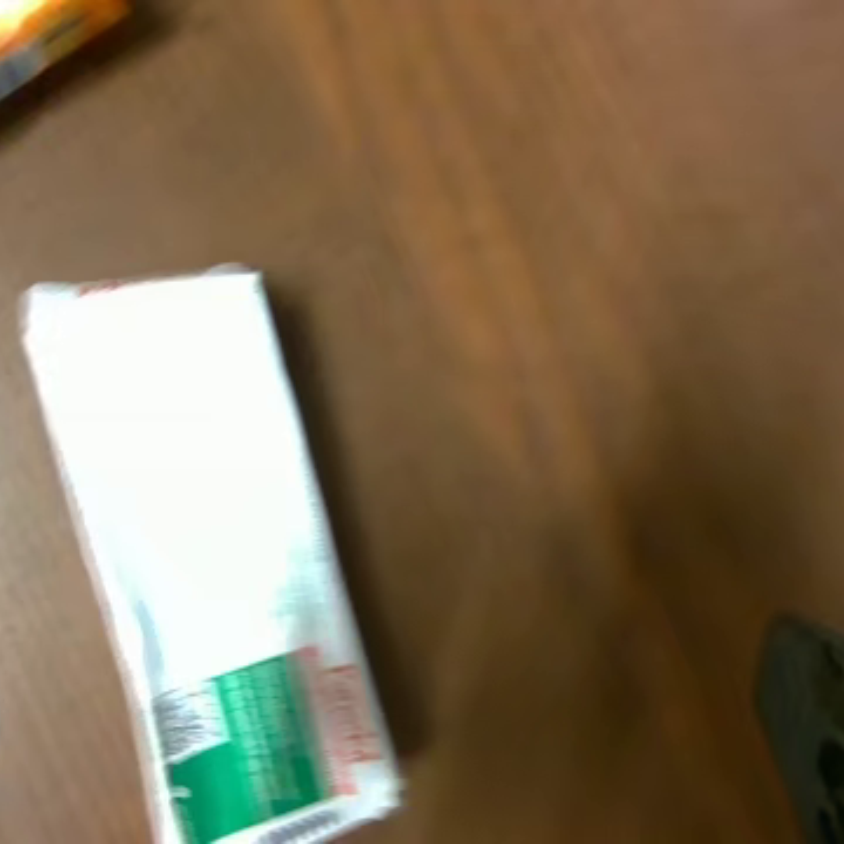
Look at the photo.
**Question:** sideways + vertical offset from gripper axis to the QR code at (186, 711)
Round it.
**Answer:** Move the gripper 4 centimetres left and 5 centimetres down.

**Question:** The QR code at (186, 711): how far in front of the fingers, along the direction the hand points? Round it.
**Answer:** 5 centimetres from the fingertips.

